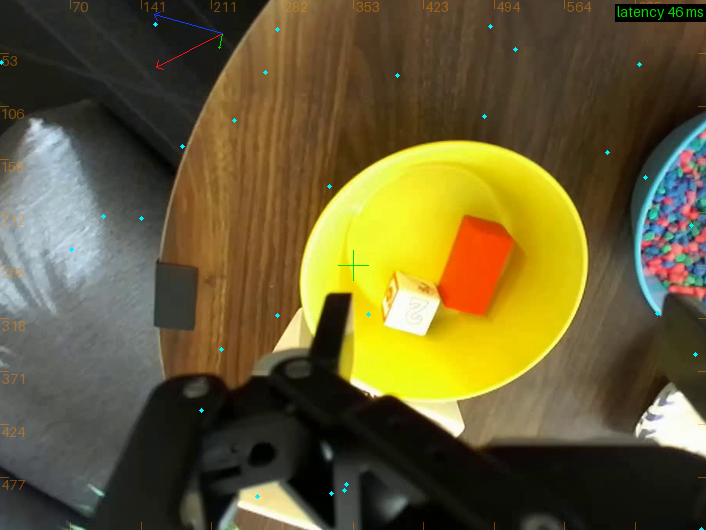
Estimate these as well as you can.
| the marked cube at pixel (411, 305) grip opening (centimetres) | 3.7 |
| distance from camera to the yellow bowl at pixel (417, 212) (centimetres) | 39.1 |
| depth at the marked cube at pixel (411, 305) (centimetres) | 38.4 |
